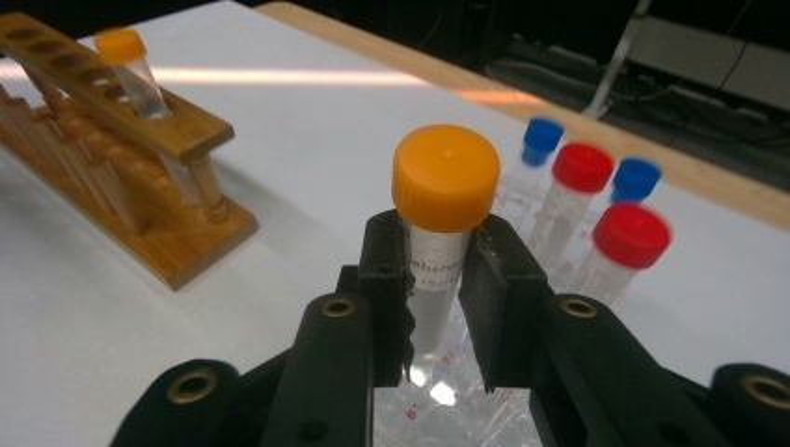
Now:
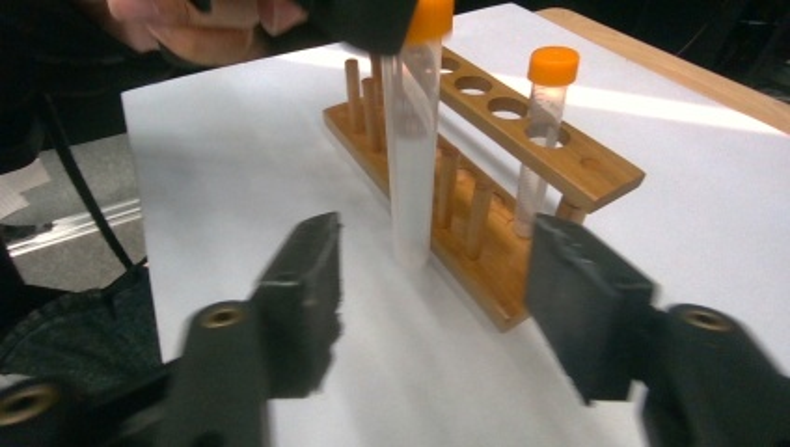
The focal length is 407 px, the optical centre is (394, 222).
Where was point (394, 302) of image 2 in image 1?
[63, 296]
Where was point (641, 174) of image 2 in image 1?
[228, 126]
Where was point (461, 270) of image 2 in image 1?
[128, 248]
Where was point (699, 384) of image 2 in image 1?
on the gripper
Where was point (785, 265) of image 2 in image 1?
hidden
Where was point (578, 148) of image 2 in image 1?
[180, 115]
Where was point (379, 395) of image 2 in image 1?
[34, 385]
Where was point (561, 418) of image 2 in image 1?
[220, 343]
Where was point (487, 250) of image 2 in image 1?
[156, 224]
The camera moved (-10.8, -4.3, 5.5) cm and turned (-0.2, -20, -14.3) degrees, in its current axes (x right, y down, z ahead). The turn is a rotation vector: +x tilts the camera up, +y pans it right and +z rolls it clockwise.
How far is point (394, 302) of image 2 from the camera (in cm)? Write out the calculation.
Match in image 1: (63, 296)
Lens distortion: small
With the camera's turn undone = (63, 296) rotated by (0.2, 20, 14.3) degrees = (246, 228)
Parallax in x = 246 − 394 = -148 px
Pixels from centre = 246 − 394 = -148 px
Depth = (focal length × move right − pixels from centre × move ahead) ÷ parallax = (407 × (-10.8) − (-148) × 5.5) ÷ (-148) = (-4395.6 − (-814)) ÷ (-148) = -3581.6 ÷ (-148) = 24.2 cm
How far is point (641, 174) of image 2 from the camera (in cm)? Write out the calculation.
Match in image 1: (228, 126)
Lens distortion: small
With the camera's turn undone = (228, 126) rotated by (0.2, 20, 14.3) degrees = (404, 112)
Parallax in x = 404 − 641 = -237 px
Pixels from centre = 404 − 394 = 10 px
Depth = (focal length × move right − pixels from centre × move ahead) ÷ parallax = (407 × (-10.8) − 10 × 5.5) ÷ (-237) = (-4395.6 − 55) ÷ (-237) = -4450.6 ÷ (-237) = 18.8 cm
